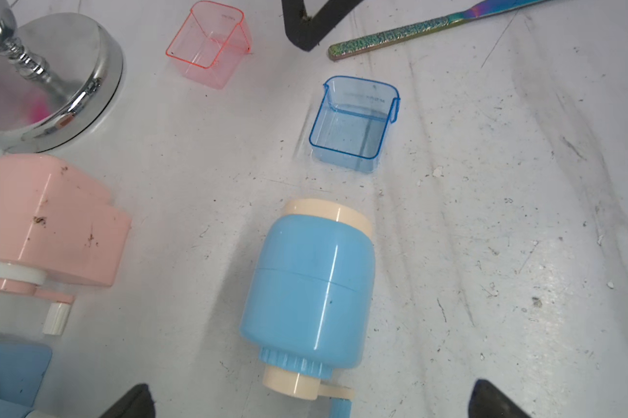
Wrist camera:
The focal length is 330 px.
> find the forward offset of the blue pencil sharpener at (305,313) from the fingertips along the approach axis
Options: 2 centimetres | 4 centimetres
4 centimetres
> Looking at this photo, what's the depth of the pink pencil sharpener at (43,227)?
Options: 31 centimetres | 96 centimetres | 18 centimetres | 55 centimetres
18 centimetres
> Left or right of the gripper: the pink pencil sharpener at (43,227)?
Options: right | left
left
